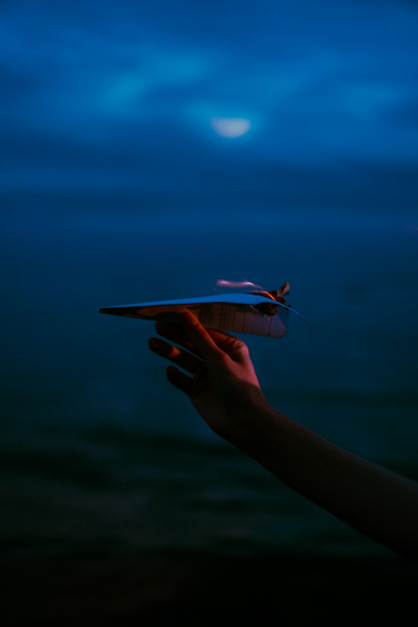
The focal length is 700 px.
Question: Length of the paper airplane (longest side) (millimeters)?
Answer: 260 millimetres

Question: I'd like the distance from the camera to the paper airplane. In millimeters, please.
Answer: 921 millimetres

